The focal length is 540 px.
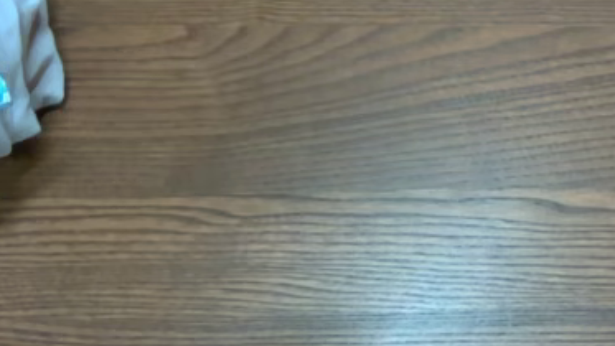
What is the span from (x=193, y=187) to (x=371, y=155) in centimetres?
10.9

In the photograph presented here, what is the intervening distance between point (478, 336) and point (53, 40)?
1.072 ft

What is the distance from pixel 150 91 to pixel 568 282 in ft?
0.922

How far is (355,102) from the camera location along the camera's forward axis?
34.4 centimetres

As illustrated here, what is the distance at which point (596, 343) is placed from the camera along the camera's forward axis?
0.282 metres

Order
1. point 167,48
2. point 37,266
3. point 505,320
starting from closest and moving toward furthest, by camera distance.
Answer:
1. point 505,320
2. point 37,266
3. point 167,48

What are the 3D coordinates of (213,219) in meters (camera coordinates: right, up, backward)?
(-0.054, -0.028, -0.320)

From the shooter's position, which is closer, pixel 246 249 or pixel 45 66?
pixel 246 249

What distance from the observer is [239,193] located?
32.5 cm

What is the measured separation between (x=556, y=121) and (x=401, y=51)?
11.0cm

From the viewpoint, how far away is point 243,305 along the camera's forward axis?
0.987ft

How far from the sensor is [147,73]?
35.9cm

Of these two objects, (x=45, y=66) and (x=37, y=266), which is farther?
(x=45, y=66)

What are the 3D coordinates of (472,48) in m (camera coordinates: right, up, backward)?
(0.111, 0.083, -0.355)

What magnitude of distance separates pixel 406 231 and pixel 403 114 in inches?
3.03

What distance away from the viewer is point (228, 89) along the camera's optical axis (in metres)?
0.352

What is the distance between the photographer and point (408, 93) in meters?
0.345

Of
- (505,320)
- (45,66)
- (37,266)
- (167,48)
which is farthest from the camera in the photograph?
(167,48)

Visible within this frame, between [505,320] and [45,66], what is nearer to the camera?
[505,320]

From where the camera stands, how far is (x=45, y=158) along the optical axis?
34.0cm

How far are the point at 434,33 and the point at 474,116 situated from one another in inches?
2.58

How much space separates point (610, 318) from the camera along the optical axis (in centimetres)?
28.6

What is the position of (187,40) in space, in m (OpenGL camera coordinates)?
(-0.078, 0.087, -0.367)
